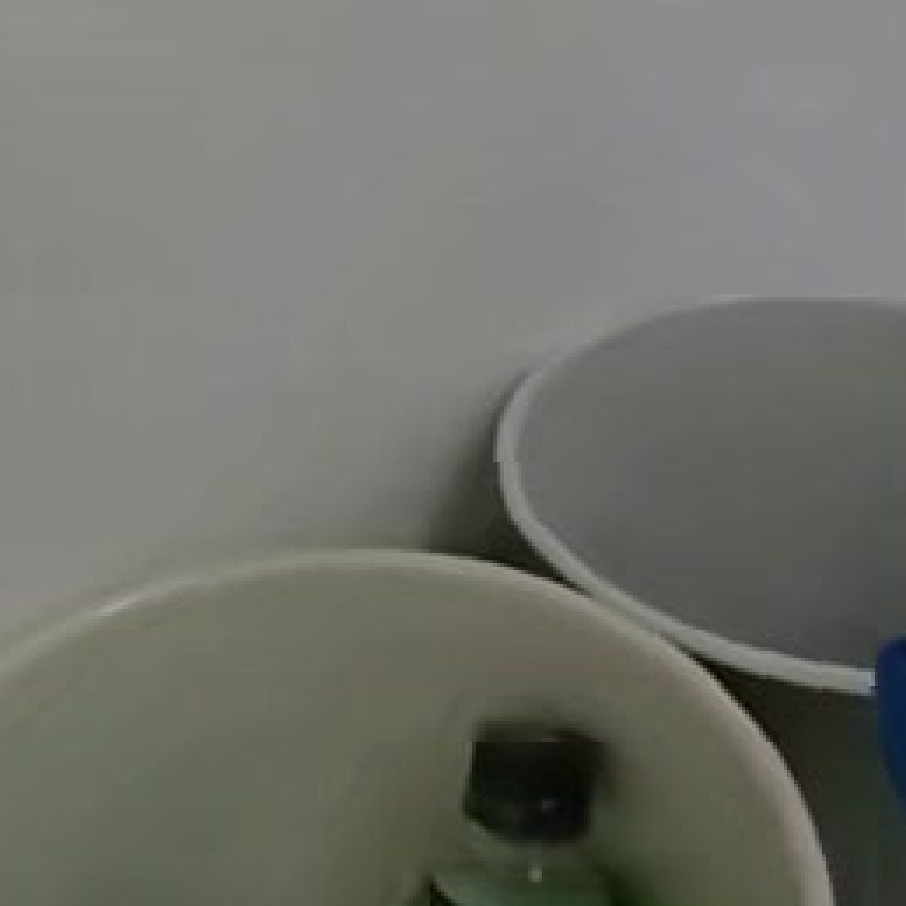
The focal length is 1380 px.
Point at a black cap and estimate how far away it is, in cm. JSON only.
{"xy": [515, 778], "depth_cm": 34.1}
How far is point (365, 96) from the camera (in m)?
0.375
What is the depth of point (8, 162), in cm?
31.4
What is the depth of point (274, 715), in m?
0.379
